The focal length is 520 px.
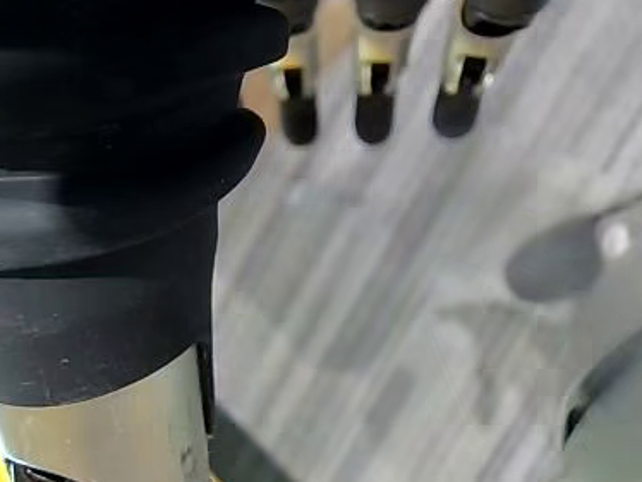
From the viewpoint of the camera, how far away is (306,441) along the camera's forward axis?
616mm

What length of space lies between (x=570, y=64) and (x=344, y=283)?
13.42 inches

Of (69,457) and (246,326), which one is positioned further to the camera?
(246,326)

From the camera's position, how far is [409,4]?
10.8 centimetres

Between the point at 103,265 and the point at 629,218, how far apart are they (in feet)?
1.835

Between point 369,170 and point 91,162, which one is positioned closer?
point 91,162

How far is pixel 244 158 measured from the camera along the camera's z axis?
0.070 metres

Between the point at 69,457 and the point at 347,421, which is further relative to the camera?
the point at 347,421

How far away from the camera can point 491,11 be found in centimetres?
11.0

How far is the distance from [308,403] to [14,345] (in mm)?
576

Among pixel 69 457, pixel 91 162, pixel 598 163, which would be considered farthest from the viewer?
pixel 598 163

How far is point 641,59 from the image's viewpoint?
1.707 ft

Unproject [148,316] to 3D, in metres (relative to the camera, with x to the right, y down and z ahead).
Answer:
(-0.025, 0.011, 0.075)

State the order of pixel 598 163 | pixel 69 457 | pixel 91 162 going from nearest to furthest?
pixel 91 162
pixel 69 457
pixel 598 163

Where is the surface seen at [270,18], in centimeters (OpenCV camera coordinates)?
(-0.7, -3.0, 6.6)

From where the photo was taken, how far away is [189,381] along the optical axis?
0.090 metres

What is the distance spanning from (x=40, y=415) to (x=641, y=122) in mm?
588

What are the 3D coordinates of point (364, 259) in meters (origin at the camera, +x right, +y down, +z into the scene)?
(0.051, 0.021, 0.606)

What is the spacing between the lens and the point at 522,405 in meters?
0.546

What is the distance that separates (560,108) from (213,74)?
562mm

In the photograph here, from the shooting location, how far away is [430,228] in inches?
22.92

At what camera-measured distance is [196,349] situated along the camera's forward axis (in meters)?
0.089
